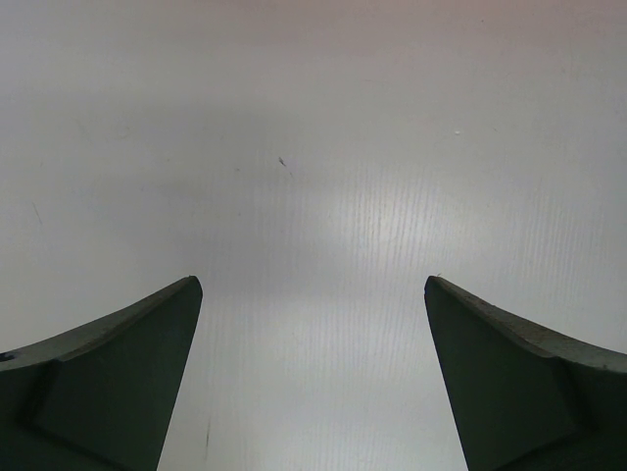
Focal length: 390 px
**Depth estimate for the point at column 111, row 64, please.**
about 27.1 cm

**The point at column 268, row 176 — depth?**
about 28.7 cm

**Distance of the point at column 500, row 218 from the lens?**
about 30.1 cm

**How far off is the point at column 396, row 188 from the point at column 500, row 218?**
about 8.7 cm

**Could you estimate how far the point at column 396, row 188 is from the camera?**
about 29.3 cm

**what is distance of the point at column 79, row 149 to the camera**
about 27.7 cm

